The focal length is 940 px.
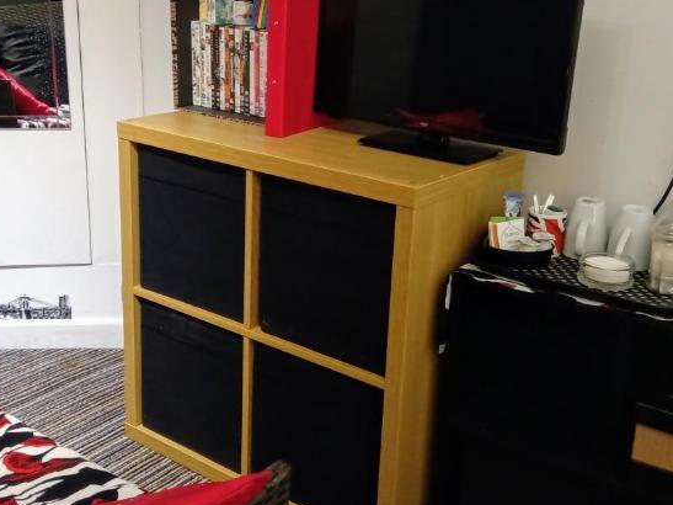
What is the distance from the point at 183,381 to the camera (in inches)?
97.2

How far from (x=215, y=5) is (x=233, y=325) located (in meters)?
0.85

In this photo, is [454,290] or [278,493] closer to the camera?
[278,493]

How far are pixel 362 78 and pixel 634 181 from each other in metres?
0.65

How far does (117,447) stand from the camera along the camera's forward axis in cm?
260

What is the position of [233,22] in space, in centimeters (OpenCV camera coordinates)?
(-27, -60, 246)

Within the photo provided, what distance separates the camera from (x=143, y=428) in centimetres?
262

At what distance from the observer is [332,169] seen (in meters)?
1.99

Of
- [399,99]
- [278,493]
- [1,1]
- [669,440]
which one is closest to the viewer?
[278,493]

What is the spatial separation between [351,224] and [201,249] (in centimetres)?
49

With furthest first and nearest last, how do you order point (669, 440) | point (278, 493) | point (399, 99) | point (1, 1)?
point (1, 1) > point (399, 99) > point (669, 440) > point (278, 493)

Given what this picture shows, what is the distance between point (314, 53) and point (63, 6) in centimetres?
104

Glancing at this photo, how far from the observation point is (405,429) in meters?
2.05

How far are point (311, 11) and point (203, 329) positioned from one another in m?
0.83

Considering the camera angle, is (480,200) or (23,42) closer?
(480,200)

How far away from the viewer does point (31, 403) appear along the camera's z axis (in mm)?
2800

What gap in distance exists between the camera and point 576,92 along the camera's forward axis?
7.01 ft

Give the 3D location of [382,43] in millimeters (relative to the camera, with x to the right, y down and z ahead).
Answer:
(103, -477, 2169)

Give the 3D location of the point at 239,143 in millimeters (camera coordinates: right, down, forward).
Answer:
(-226, -252, 2176)

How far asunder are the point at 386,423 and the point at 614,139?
0.80 metres

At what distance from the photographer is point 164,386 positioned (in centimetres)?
253

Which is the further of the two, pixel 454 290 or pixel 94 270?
pixel 94 270

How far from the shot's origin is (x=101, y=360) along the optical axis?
3.11m
